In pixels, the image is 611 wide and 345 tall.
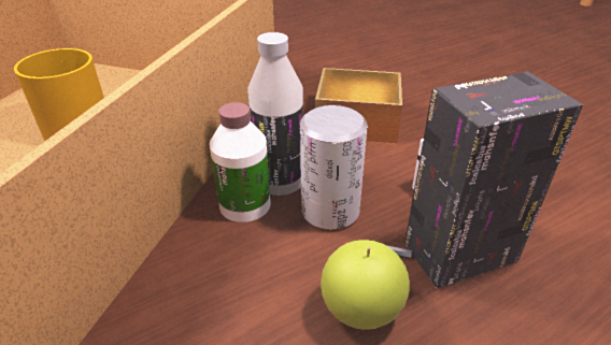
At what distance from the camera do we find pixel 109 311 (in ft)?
1.40

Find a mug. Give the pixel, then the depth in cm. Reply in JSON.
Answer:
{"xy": [59, 90], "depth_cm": 57.5}

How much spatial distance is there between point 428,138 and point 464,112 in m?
0.06

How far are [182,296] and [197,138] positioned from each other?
0.18m

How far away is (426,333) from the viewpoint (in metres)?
0.40

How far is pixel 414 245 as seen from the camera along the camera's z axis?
46.5 cm

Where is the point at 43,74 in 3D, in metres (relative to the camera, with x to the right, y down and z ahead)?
(-0.348, -0.130, 0.633)

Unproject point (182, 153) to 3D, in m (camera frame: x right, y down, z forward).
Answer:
(-0.133, -0.021, 0.508)

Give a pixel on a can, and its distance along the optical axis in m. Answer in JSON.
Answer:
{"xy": [331, 166], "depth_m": 0.447}

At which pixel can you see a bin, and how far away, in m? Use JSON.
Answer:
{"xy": [369, 90], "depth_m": 0.699}

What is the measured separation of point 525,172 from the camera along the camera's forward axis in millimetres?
380

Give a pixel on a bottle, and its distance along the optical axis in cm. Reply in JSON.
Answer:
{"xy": [240, 166], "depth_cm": 46.9}

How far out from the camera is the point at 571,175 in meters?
0.58

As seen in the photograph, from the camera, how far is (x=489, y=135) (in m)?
0.34

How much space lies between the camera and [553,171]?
1.289 ft

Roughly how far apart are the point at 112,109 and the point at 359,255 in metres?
0.24

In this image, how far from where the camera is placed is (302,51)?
88.9 cm
